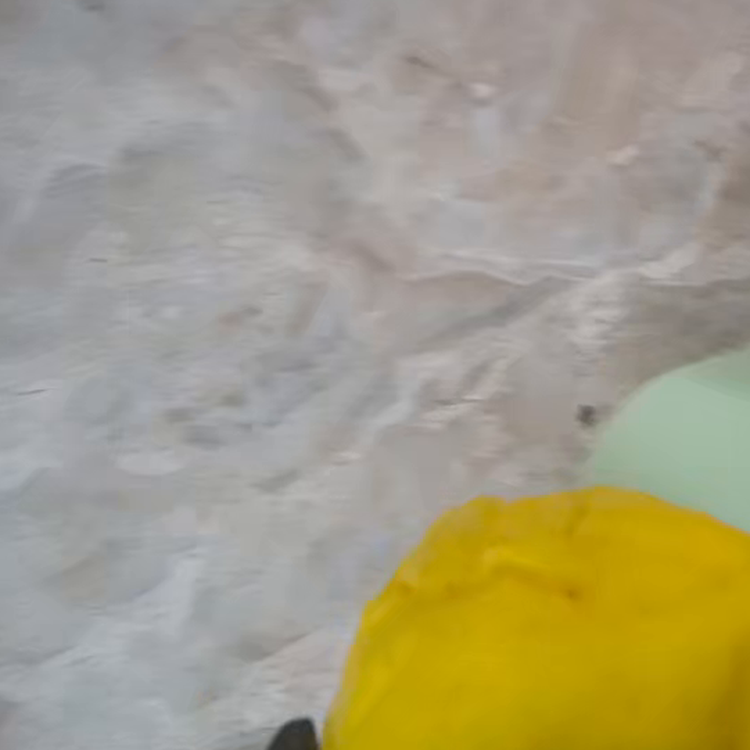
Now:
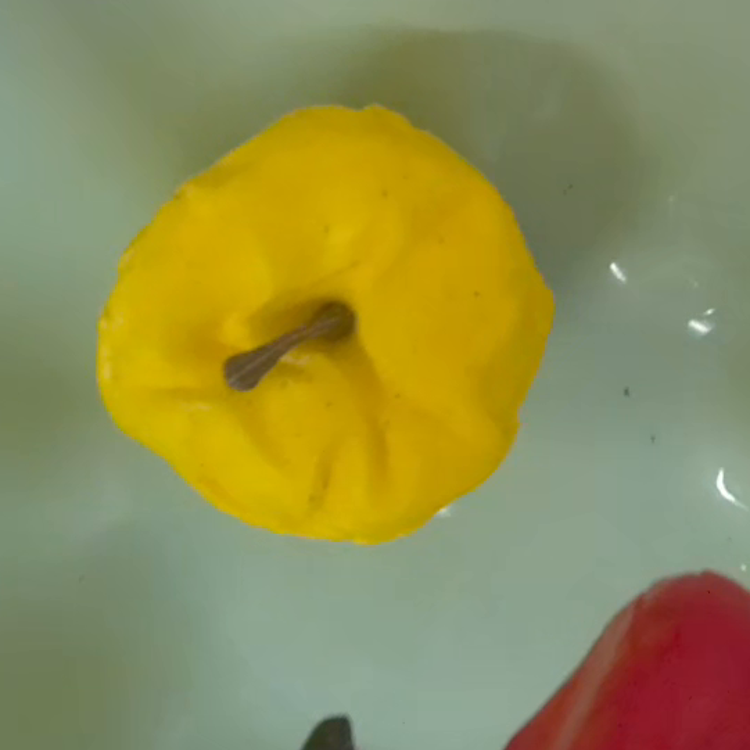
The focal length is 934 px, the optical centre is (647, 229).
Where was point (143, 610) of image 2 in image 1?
out of view
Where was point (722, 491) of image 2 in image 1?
out of view
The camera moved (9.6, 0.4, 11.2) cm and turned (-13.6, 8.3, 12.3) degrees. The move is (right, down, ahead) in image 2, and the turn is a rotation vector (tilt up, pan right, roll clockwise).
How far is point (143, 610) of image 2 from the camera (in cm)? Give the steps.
In image 1: out of view, so can't triangulate
Estimated depth ≈ 18.2 cm
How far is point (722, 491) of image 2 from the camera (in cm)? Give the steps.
In image 1: out of view, so can't triangulate
Estimated depth ≈ 20.1 cm
